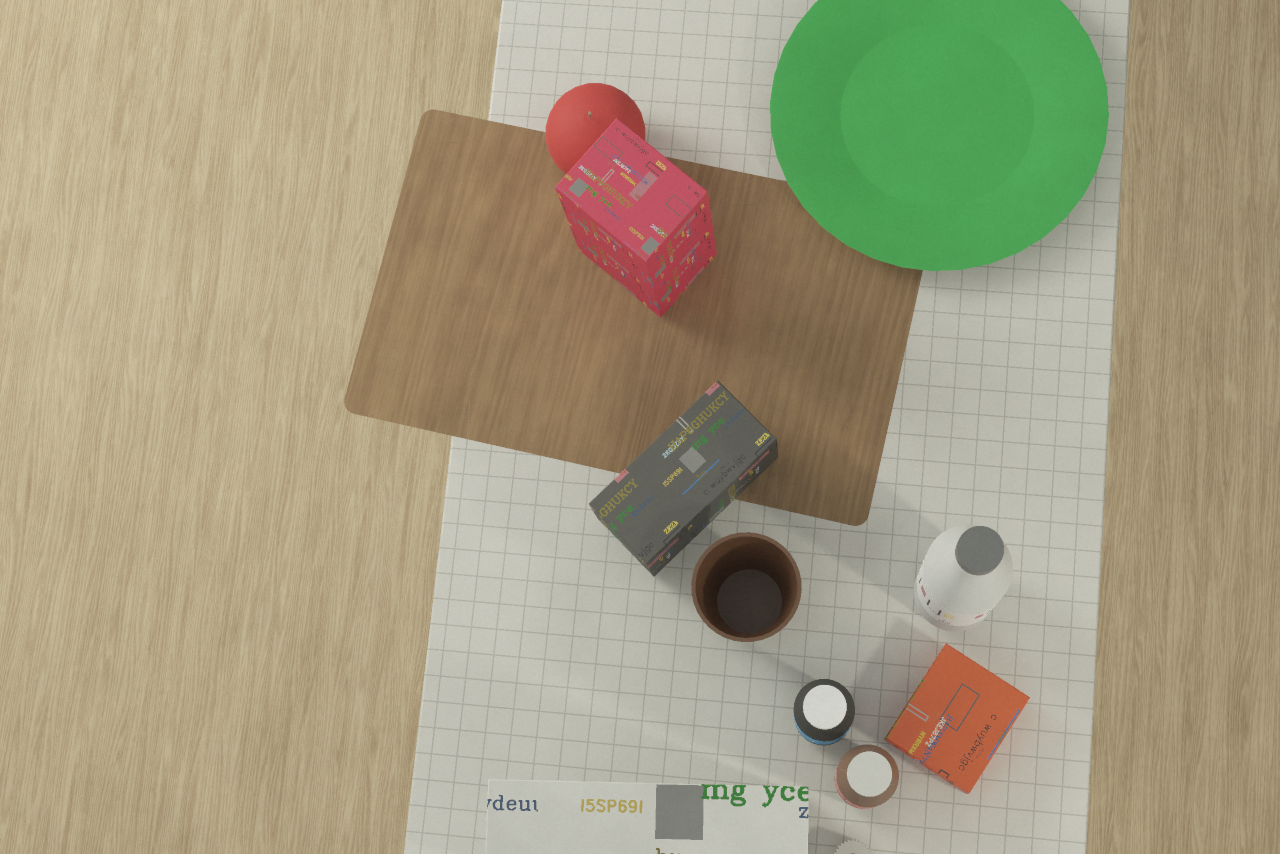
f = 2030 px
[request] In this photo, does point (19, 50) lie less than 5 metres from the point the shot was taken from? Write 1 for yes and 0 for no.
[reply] 1
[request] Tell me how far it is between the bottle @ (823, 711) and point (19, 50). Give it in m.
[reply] 1.40 metres
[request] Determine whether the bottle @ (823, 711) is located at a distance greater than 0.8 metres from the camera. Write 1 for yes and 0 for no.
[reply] 1
